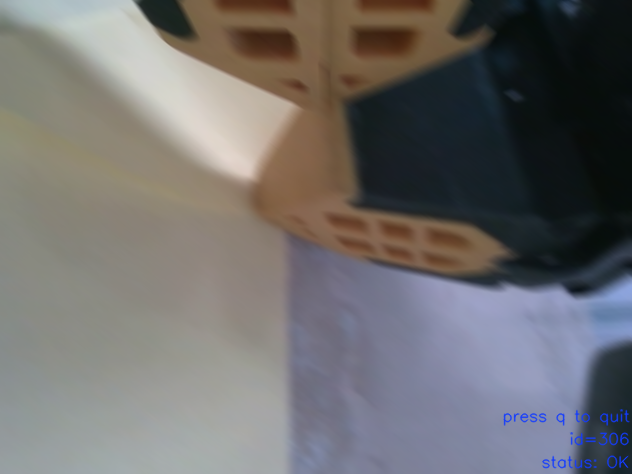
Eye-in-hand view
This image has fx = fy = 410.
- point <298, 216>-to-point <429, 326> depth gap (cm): 7.7
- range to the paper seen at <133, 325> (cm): 8.6
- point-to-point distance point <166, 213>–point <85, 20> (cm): 4.5
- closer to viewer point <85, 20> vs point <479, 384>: point <85, 20>
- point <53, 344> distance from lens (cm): 7.5
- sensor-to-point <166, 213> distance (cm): 9.6
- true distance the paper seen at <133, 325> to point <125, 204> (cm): 2.6
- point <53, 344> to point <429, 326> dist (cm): 14.5
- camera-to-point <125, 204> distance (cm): 8.9
